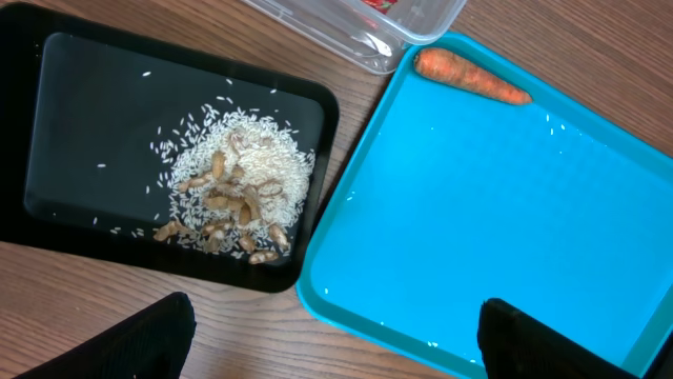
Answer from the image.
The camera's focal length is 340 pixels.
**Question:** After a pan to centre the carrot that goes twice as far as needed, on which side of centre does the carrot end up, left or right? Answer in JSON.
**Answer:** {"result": "left"}

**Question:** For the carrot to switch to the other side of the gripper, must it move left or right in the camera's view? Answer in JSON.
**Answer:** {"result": "left"}

